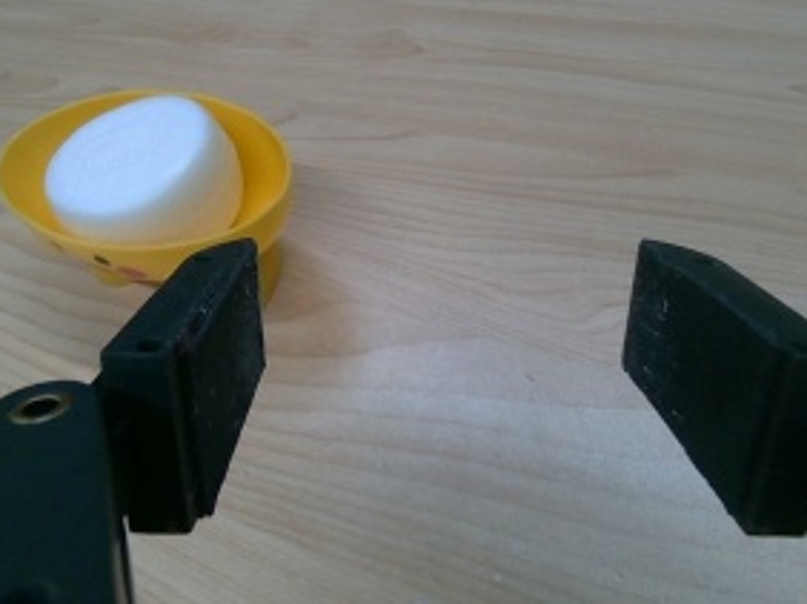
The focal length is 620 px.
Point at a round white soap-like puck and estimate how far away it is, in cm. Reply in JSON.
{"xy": [144, 178], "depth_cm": 20.6}
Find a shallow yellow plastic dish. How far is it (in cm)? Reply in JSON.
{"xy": [124, 264], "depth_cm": 20.6}
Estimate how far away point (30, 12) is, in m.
0.430
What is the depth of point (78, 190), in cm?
20.8
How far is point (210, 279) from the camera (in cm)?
9.0
